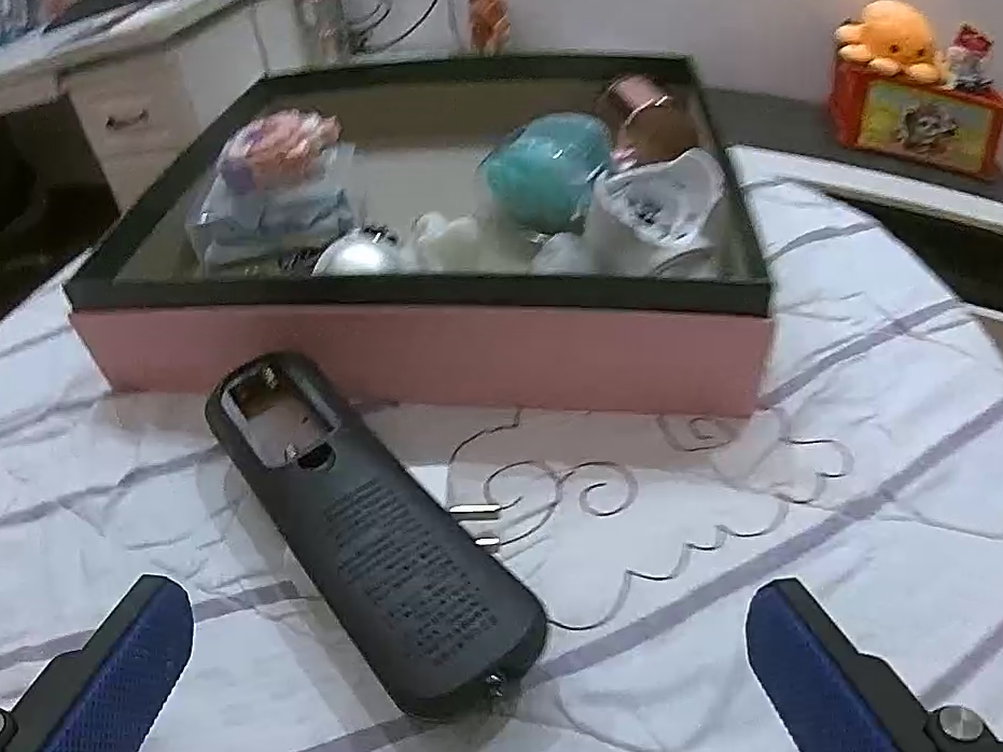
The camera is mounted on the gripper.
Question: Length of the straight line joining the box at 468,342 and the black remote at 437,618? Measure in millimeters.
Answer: around 101 mm

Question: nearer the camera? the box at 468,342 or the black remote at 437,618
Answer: the black remote

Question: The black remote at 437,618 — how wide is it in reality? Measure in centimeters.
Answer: around 4.1 cm

